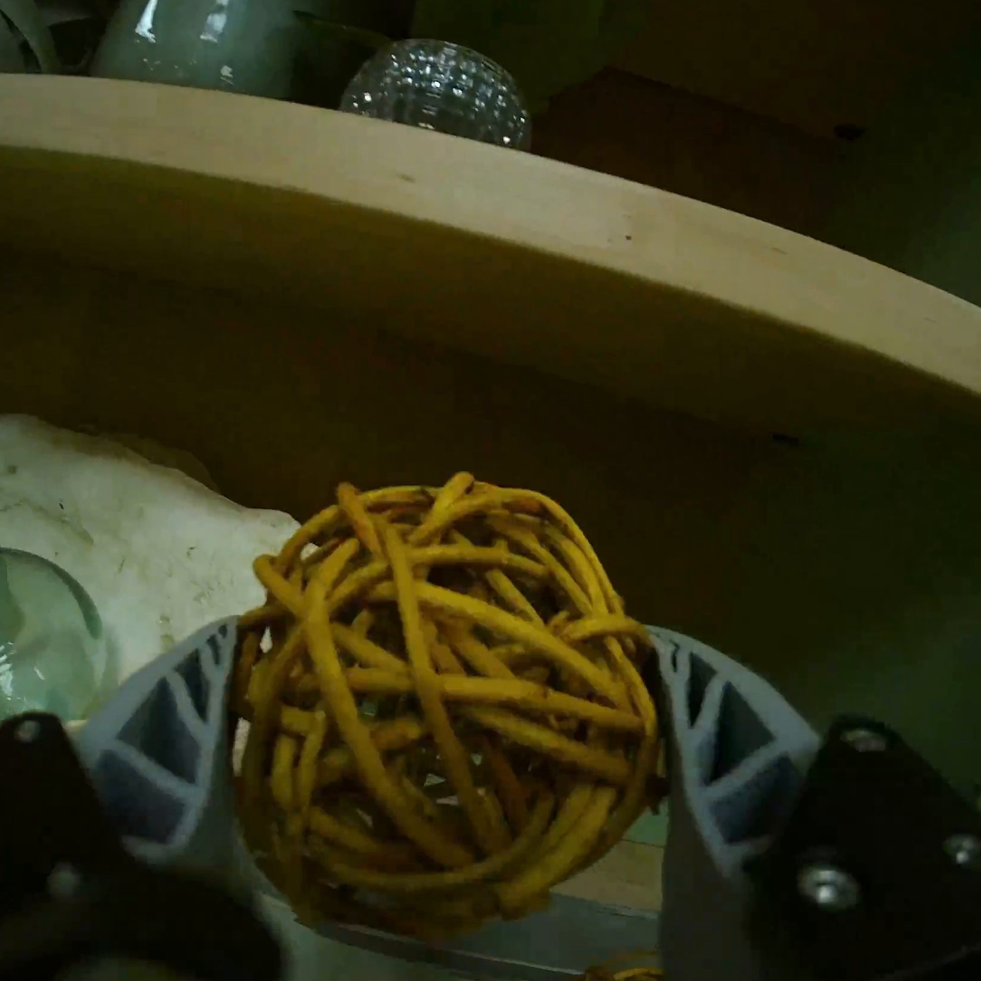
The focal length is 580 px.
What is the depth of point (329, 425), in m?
0.452
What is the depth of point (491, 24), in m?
0.226
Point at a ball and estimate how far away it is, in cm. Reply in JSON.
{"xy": [443, 700], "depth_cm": 8.2}
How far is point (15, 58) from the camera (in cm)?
24.8
